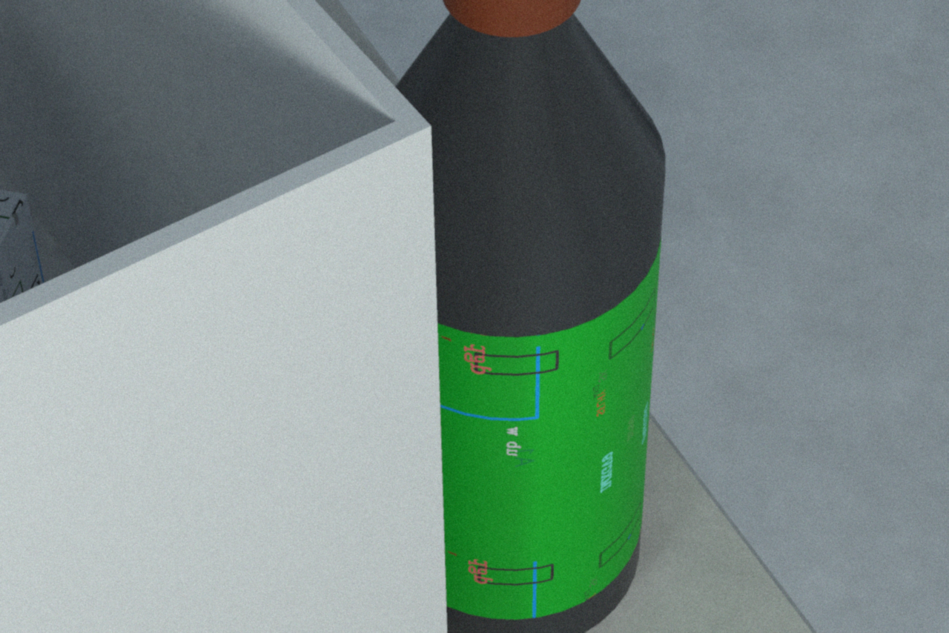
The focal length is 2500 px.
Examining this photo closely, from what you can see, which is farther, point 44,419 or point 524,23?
point 524,23

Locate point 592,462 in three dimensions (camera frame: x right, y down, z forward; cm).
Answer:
(2.8, 3.5, 60.1)

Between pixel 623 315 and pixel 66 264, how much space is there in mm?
232

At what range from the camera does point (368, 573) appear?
1.829 feet

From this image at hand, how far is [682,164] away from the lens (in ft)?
6.15

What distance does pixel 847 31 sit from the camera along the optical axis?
6.462ft

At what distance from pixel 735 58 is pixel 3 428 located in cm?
153.9

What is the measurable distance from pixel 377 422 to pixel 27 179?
256mm

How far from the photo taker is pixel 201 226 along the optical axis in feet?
1.48

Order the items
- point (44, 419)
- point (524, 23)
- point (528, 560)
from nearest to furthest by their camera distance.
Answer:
point (44, 419) < point (524, 23) < point (528, 560)

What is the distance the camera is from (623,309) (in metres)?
0.57

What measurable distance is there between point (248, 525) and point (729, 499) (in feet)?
3.84

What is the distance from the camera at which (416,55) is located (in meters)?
1.96

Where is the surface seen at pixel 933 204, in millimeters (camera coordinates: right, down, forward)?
(339, -83, 1845)

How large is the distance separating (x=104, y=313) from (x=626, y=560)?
0.24 metres

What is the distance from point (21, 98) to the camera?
70.7 centimetres

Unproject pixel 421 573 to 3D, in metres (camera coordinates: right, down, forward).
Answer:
(-0.012, 0.059, 0.570)

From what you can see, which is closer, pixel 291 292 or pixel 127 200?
pixel 291 292

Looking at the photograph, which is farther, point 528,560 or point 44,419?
point 528,560

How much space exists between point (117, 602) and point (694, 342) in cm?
127.0

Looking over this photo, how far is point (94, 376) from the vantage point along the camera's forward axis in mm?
459

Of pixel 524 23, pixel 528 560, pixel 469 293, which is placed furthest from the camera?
pixel 528 560

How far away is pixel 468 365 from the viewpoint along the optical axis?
567mm
